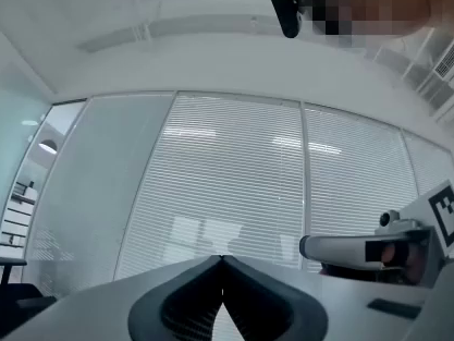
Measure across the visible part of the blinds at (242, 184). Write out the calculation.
Actual size ≈ 109.4 cm
Opposite edges: (140, 184), (303, 184)
Size in the image = 303 − 140 = 163 px
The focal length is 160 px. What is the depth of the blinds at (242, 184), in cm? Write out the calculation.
Distance from the camera = focal length × actual size ÷ size in the image = 160 × 109.4 ÷ 163 = 107.4 cm
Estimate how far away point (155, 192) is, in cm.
105.7
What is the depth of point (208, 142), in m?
1.17
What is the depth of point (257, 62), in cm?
143.8
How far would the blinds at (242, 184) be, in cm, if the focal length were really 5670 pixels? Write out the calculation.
Distance from the camera = focal length × actual size ÷ size in the image = 5670 × 109.4 ÷ 163 = 3805.5 cm
